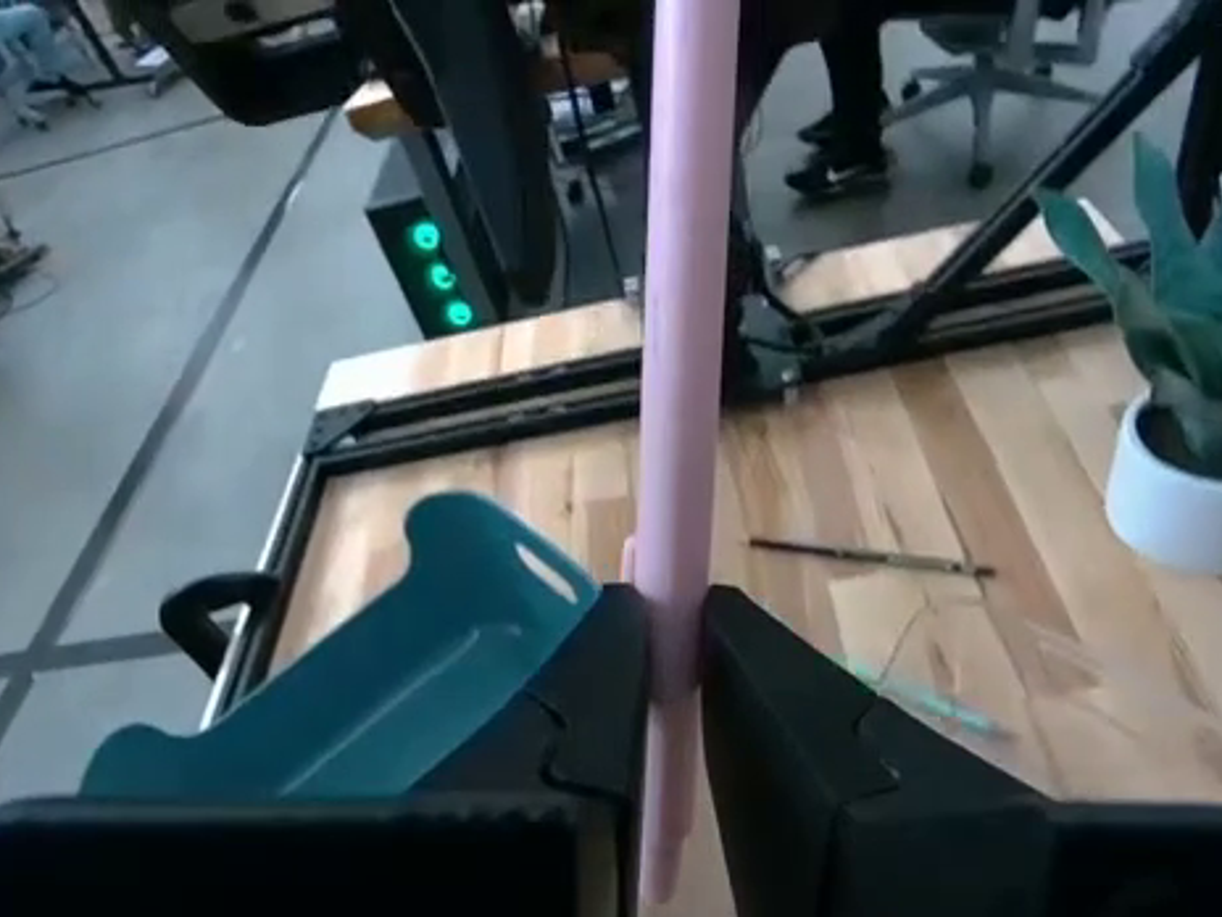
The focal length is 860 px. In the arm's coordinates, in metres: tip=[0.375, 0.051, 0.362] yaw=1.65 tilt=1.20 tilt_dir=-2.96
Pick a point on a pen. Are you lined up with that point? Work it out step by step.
Pen: at (683, 396)
Going straight down, the gripper lands at: (688, 630)
Error right in the image ≈ 0.007 m
Error up in the image ≈ 0.007 m
Image right, in the arm's axes = (cos(yaw), sin(yaw)) = (cos(1.65), sin(1.65)) = (-0.079, 0.997)
Image up, in the arm's axes = (-sin(yaw), cos(yaw)) = (-0.997, -0.079)
Move = error right × image right + error up × image up = 0.007 × (-0.079, 0.997) + 0.007 × (-0.997, -0.079) = (-0.008, 0.006) m
Goal = tip + move = (0.375, 0.051) + (-0.008, 0.006) = (0.367, 0.057) m
Distance to move = √((-0.008)² + 0.006²) = 0.010 m
Lined up (within 0.02 m)? 0.010 < 0.02, so yes
